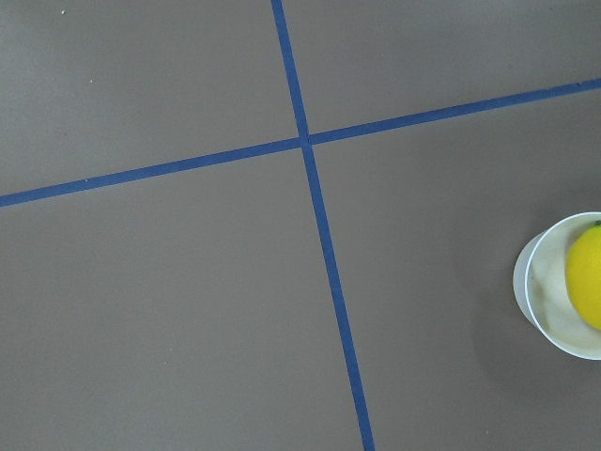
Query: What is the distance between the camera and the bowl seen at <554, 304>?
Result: The depth is 39 cm.
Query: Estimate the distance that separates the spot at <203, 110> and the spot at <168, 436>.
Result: That's roughly 29 cm.
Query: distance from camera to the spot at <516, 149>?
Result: It's 40 cm away.
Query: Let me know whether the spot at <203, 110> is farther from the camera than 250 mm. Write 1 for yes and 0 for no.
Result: 1
